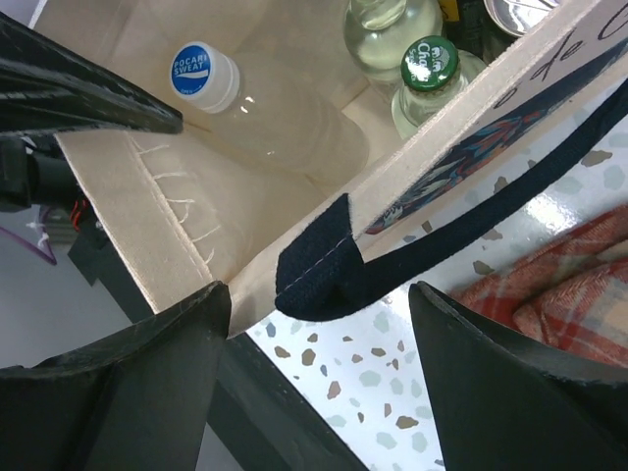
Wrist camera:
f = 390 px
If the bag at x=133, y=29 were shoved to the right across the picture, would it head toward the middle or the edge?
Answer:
the middle
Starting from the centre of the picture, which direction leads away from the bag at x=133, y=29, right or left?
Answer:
right
